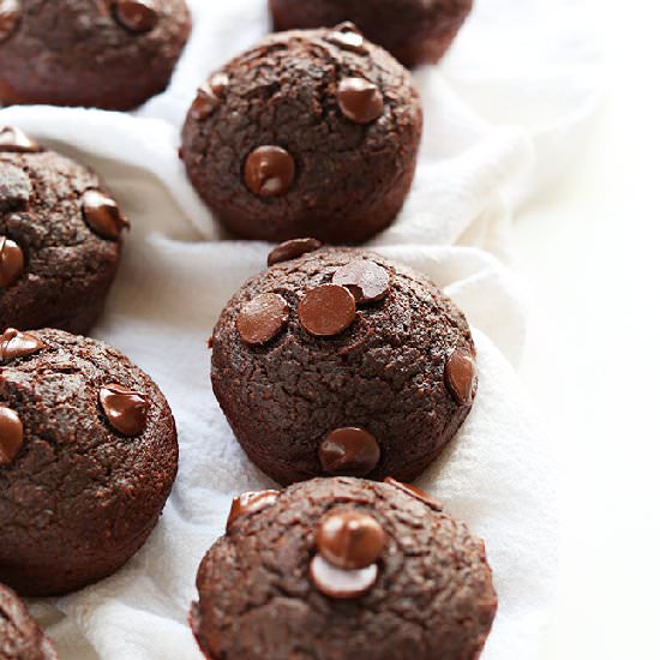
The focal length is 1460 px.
Query: Before I pick it up, is the double chocolate muffin at (341, 366) wider than 0.1 metres?
Result: no
Query: Ranking the chocolate chip at (351, 539) and the muffin top at (303, 133) by distance from the camera, which comes out farther?
Result: the muffin top
Query: Give an estimate of the distance between the chocolate chip at (351, 539) and the double chocolate muffin at (341, 366). In meters, please.
Result: 0.052 metres
Query: What's the z-distance of the double chocolate muffin at (341, 366) from the camera (meters)?
Result: 0.337 metres
Query: need width of the muffin top at (303, 133)
In meters, please.
Result: 0.062 metres
Query: gripper aperture needed for the chocolate chip at (351, 539) (meters)?
Result: 0.014 metres
